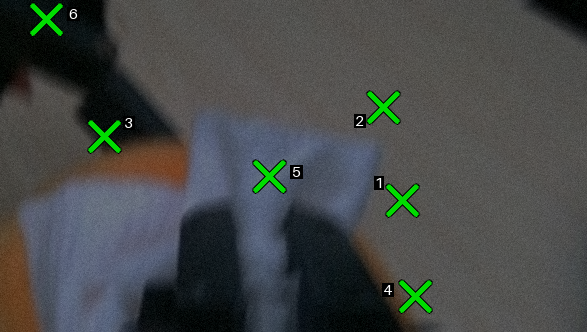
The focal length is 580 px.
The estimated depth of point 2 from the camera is 38.2 cm.
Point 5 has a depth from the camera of 11.1 cm.
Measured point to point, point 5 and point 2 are 28.0 cm apart.
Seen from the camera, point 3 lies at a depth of 17.6 cm.
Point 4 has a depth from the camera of 27.7 cm.
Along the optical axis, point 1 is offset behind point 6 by 16.3 cm.
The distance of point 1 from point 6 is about 21.6 cm.
